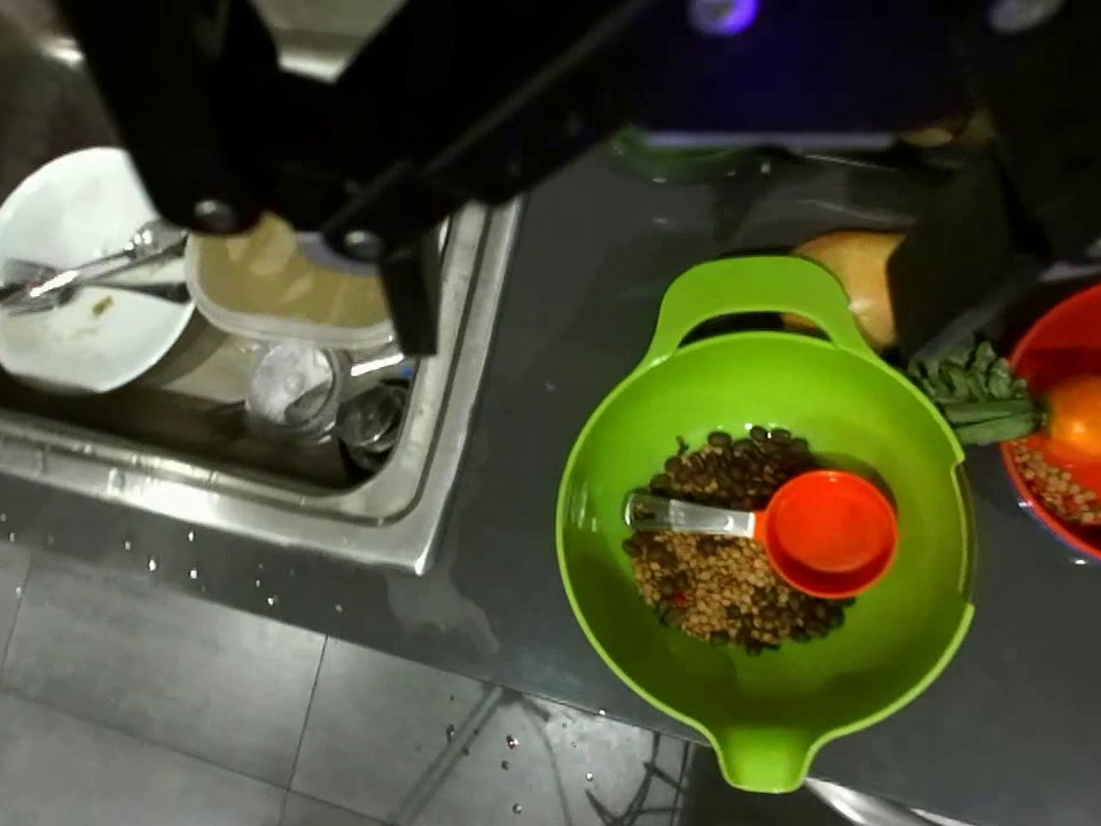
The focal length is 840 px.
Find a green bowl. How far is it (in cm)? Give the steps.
Location: (778, 701)
Opposite edges: (638, 366), (902, 705)
Span in pixels = √((902 − 638)² + (705 − 366)²) = 430 px
Real span ≈ 20.8 cm
Distance from the camera = focal length × real span / span in pixels = 840 × 20.8 / 430 = 40.6 cm
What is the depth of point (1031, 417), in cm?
42.4
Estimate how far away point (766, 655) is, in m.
0.470
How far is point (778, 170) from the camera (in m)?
0.505
